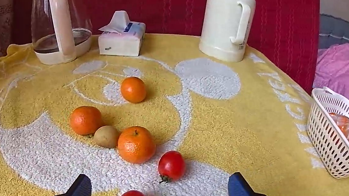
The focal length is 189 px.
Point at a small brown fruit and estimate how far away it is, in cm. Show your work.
Pixel: (105, 136)
Endpoints: (103, 147), (108, 125)
Size in the image = √((108 - 103)² + (147 - 125)²) = 23 px
Real size ≈ 2.5 cm
Distance = focal length · real size / size in the image = 189 · 2.5 / 23 = 20.5 cm
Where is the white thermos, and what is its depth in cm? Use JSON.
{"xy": [230, 15], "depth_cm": 35.6}
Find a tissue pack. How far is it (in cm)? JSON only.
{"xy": [121, 39], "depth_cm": 37.4}
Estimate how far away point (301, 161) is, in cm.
21.1
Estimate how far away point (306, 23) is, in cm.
75.7
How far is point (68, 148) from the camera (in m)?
0.207
